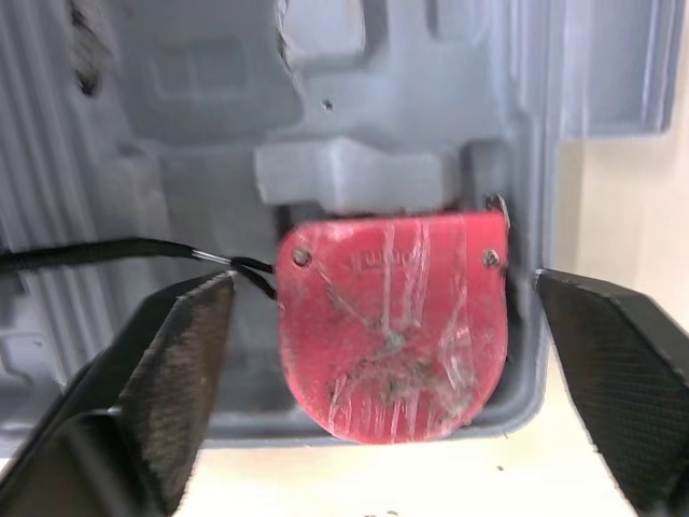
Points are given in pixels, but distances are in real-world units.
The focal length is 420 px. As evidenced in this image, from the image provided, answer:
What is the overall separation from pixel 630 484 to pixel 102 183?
0.125 m

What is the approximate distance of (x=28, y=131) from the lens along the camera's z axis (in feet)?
0.320

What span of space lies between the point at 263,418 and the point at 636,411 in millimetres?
86

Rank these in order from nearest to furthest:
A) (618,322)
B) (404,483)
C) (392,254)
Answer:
(618,322) < (392,254) < (404,483)

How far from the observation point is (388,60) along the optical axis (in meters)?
0.096

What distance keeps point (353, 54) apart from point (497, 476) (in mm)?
133

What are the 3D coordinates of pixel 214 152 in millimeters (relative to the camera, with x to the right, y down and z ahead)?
(-32, -26, 104)

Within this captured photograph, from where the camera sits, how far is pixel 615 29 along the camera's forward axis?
0.087m

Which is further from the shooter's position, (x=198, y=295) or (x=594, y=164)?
(x=594, y=164)

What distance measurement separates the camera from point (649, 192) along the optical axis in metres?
0.107

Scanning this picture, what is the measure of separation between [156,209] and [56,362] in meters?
0.054

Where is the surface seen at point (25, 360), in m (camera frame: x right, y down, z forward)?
(-0.093, 0.030, 0.121)

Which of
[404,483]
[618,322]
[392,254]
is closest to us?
[618,322]

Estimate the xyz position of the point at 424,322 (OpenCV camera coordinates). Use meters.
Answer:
(0.018, 0.014, 0.095)

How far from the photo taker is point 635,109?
3.64 inches

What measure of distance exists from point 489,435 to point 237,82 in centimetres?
11.3

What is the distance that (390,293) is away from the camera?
94mm

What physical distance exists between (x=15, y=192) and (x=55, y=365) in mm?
49

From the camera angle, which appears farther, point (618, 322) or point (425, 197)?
point (425, 197)

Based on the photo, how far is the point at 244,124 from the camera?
0.102 metres

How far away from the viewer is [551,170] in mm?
97

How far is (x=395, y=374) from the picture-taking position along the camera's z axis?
0.317 ft

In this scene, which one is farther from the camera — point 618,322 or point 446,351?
point 446,351
